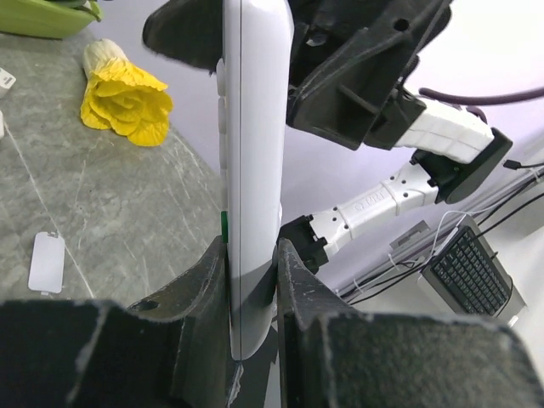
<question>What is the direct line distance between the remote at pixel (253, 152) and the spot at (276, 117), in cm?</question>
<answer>approx 1.1 cm</answer>
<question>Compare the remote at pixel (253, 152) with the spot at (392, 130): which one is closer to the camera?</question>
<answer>the remote at pixel (253, 152)</answer>
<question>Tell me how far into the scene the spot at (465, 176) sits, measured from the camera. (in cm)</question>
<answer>Close to 46.7 cm.</answer>
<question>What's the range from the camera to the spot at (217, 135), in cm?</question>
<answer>I'd say 79.7 cm.</answer>
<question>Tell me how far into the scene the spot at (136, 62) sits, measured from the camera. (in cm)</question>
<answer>That's 77.0 cm.</answer>
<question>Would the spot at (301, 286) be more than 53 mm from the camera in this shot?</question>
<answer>Yes.</answer>
